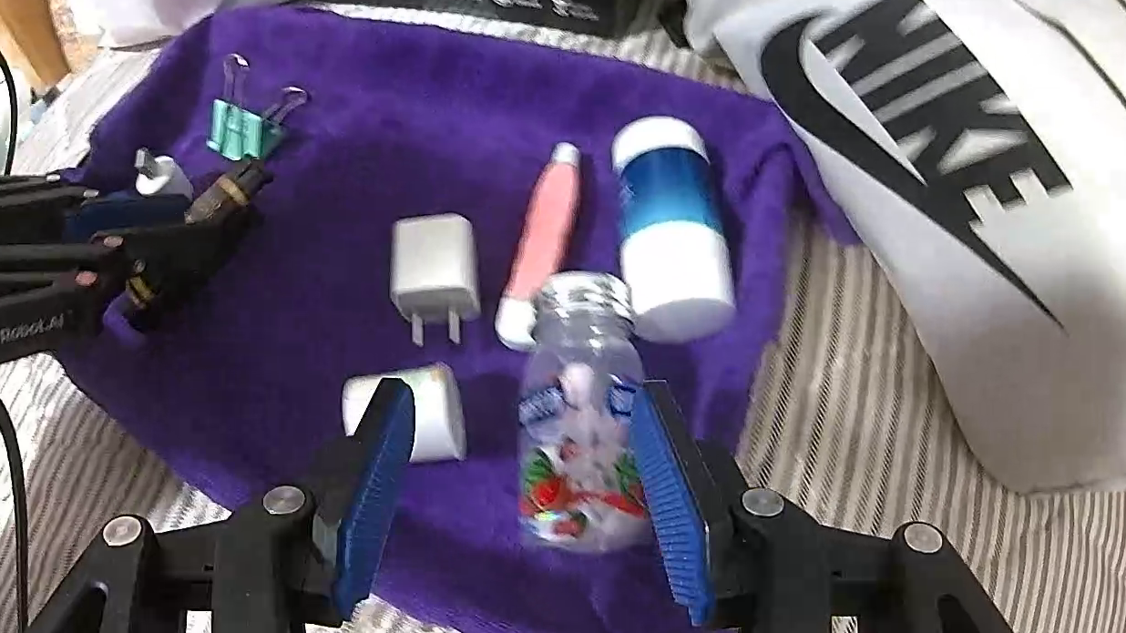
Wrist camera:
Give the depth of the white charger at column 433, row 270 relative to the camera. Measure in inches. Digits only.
7
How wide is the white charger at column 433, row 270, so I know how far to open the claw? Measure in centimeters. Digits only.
3
